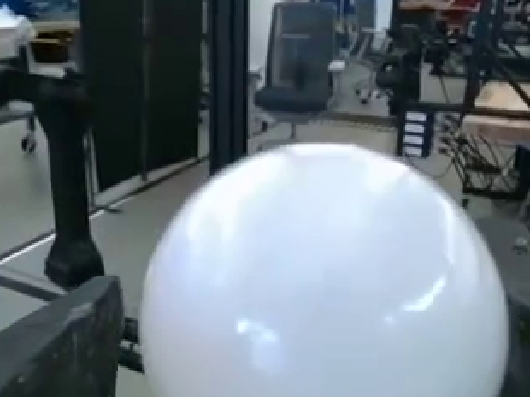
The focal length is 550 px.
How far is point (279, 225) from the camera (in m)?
0.084
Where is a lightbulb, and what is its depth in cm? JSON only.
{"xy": [322, 325], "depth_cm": 7.9}
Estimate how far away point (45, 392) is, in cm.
7.5
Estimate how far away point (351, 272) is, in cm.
8.0
